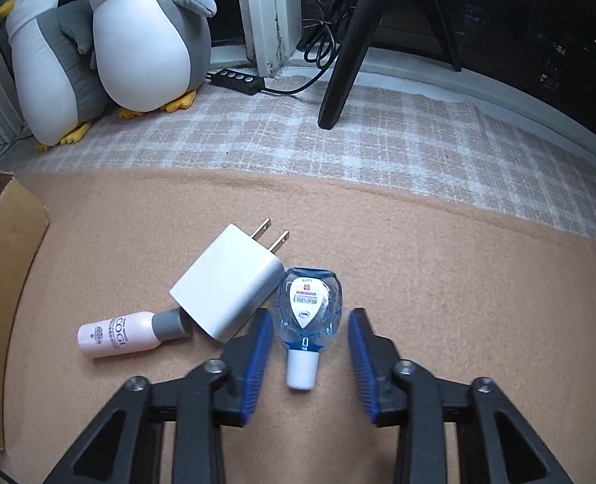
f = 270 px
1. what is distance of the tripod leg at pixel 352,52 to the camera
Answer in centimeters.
15.7 cm
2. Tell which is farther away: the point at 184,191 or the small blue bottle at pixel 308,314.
the point at 184,191
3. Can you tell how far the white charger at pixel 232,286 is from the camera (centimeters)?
11.7 cm
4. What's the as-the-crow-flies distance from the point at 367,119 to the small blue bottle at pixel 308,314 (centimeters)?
17.5 cm
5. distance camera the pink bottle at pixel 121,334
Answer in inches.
4.4 in
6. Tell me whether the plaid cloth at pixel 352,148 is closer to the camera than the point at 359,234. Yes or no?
no
